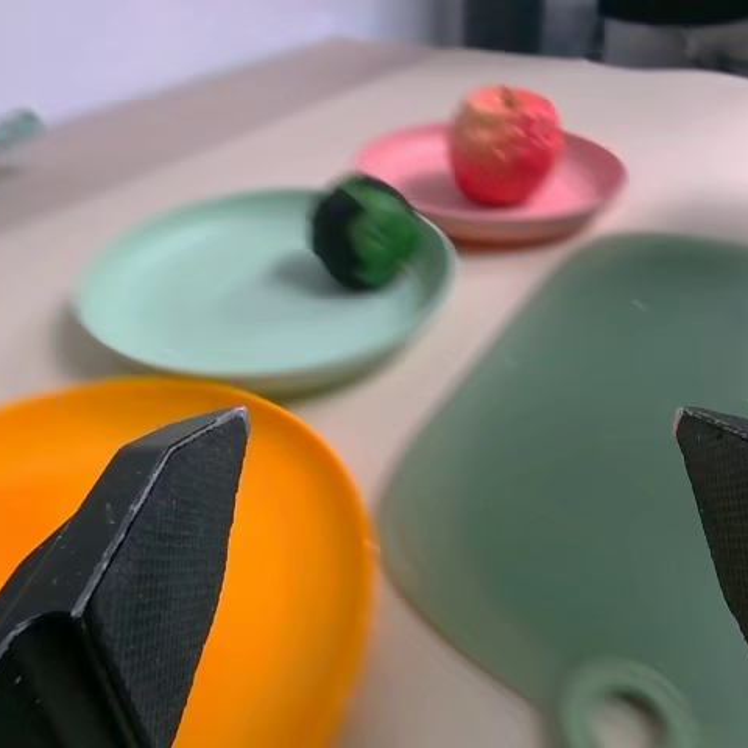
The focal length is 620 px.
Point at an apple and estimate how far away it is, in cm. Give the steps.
Location: (502, 144)
Endpoints: (507, 86), (507, 206)
Apparent size = 206 - 86 = 120 px
Physical size: about 7.6 cm
Distance from the camera = focal length * physical size / apparent size = 620 * 7.6 / 120 = 39.3 cm
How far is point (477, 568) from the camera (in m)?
0.20
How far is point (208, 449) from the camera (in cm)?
8.5
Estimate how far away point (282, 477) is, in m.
0.23
